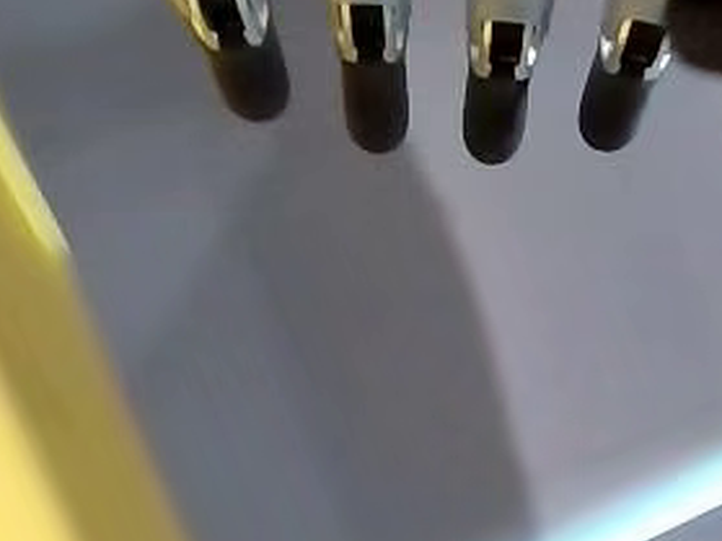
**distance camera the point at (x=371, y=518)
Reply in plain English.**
0.715 metres or so.

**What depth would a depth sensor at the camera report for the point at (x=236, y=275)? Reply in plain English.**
Looks like 0.726 metres.

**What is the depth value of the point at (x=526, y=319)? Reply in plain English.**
I'd estimate 0.704 metres.

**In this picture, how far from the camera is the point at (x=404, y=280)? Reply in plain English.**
Around 0.710 metres.

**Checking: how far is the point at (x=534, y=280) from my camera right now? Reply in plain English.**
About 0.703 metres.

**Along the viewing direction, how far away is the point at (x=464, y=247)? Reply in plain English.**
Somewhere near 0.707 metres.

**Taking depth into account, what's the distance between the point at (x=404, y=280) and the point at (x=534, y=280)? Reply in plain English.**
I get 0.114 metres.

